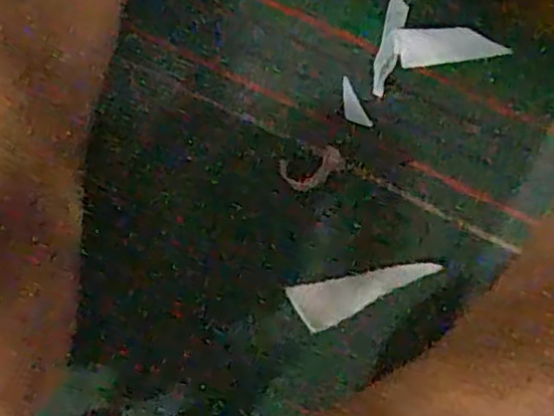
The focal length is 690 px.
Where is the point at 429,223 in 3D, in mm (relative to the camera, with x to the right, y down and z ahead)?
(68, 7, 304)

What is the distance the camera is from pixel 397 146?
0.320m

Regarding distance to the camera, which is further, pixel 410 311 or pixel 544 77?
pixel 544 77

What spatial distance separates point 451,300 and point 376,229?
4.4 centimetres

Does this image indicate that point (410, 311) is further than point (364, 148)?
No

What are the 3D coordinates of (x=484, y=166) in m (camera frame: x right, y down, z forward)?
(0.096, -0.019, 0.316)

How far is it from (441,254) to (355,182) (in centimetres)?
4.9

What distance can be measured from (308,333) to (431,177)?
0.304 ft

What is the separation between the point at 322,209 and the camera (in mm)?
307

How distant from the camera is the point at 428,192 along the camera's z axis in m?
0.311

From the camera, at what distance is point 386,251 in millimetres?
301

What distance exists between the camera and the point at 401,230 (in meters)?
0.304

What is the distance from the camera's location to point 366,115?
0.323m

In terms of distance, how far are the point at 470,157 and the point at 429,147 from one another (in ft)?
0.065

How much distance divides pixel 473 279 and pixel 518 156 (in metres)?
0.066

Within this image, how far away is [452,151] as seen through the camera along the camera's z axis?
0.320m

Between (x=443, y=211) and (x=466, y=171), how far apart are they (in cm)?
2.5

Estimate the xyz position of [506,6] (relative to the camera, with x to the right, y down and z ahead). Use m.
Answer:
(0.117, -0.102, 0.347)

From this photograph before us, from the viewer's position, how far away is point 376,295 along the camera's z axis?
292mm

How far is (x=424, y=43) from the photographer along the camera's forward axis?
0.332 meters

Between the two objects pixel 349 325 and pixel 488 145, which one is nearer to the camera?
pixel 349 325
